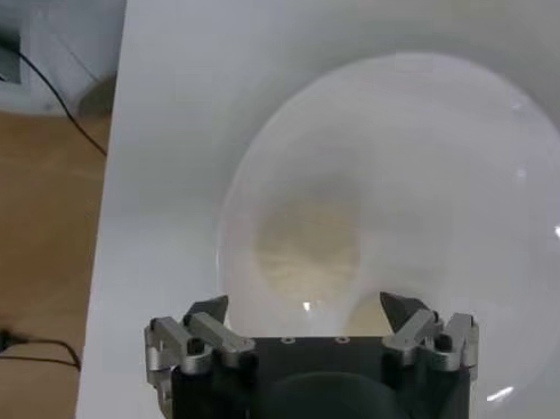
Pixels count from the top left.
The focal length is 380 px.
Order the spot at pixel (63, 396) and the spot at pixel (465, 202) by distance to the camera: which is closest? the spot at pixel (465, 202)
Compared with the spot at pixel (357, 367), is the spot at pixel (98, 383) farther from the camera? Answer yes or no. yes
Camera-to-spot at pixel (438, 396) range? 13.1cm
In this picture, how far from the camera is the spot at pixel (108, 380)? 30.4cm
Let me know the depth of the spot at pixel (34, 251). 102.1cm
Kindly provide the distance between the spot at pixel (357, 367) and the spot at pixel (98, 383). 25.2cm
How far would I have to move to get from the spot at pixel (108, 380) to the spot at pixel (438, 396) in a straight line? 27.1cm
